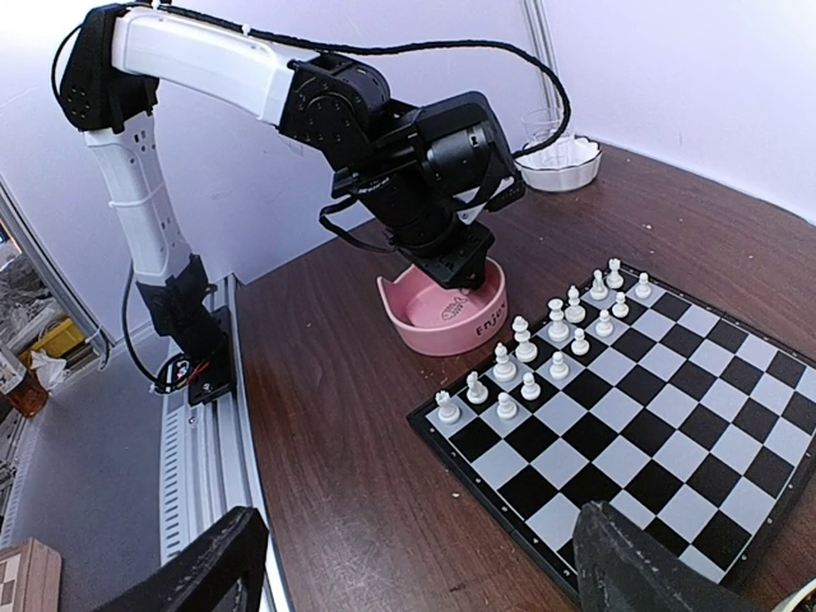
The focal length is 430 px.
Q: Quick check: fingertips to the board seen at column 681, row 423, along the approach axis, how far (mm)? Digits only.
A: 151
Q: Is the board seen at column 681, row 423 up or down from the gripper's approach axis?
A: down
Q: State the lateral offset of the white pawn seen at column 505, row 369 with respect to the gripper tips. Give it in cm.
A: right: 7.5
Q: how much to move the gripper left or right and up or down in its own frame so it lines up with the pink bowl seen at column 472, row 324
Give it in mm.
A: right: 52, down: 94
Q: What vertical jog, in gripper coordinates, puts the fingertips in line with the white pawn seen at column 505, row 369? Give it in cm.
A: down: 11.0
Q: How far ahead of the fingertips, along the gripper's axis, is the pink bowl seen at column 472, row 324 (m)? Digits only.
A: 0.299
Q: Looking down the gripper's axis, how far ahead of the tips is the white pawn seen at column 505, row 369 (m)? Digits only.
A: 0.246
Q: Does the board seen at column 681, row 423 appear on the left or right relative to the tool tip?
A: right
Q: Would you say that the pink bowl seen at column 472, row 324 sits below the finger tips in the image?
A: no
